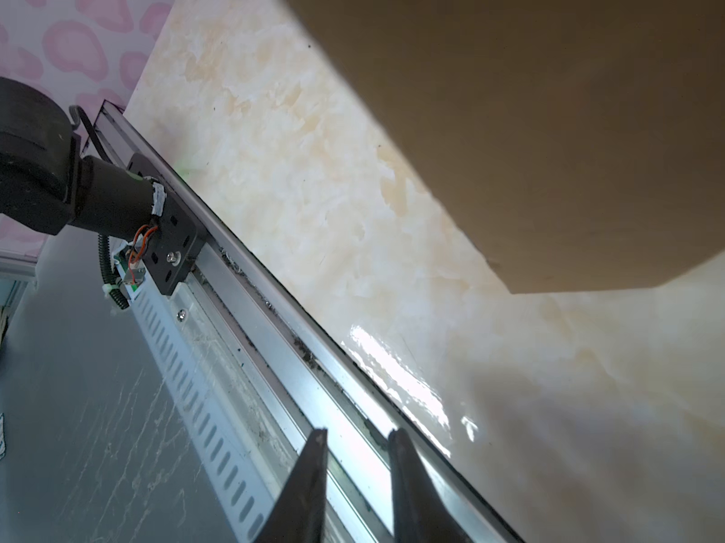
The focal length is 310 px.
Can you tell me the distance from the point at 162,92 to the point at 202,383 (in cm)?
35.6

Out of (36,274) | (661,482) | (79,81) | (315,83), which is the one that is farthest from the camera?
(36,274)

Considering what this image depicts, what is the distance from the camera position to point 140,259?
0.321m

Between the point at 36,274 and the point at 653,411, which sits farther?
the point at 36,274

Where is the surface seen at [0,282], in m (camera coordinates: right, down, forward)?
(-0.671, 0.018, 0.549)

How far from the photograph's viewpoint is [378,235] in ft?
0.607

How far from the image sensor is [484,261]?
15.1cm

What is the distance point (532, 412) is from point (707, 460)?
0.051 meters

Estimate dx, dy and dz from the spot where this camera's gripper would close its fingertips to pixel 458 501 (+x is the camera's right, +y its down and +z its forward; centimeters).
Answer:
(4.6, 4.6, 4.3)

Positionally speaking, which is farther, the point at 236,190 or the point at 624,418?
the point at 236,190

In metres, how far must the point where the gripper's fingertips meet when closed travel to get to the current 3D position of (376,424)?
0.075

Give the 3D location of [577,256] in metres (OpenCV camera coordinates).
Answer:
(0.092, -0.006, 0.132)

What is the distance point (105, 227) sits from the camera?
27.6 centimetres

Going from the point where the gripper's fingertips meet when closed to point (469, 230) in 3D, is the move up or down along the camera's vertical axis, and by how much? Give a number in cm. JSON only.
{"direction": "up", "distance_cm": 7.1}

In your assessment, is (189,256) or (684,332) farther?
(189,256)

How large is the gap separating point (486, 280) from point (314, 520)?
0.387ft

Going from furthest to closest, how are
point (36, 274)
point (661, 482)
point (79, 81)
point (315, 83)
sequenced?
point (36, 274) > point (79, 81) > point (315, 83) > point (661, 482)

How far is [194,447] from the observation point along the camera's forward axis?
0.226 m

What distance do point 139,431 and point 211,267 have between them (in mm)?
151

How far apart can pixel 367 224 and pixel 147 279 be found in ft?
0.831

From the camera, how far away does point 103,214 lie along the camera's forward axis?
10.56 inches

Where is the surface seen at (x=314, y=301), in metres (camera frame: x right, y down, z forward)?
(-0.031, 0.018, 0.200)

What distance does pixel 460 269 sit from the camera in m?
0.156

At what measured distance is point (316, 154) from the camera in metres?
0.224

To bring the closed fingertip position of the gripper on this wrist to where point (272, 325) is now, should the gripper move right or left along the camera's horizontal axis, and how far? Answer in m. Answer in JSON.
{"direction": "left", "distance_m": 0.061}

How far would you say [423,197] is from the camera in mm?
174

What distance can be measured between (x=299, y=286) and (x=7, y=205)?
220 mm
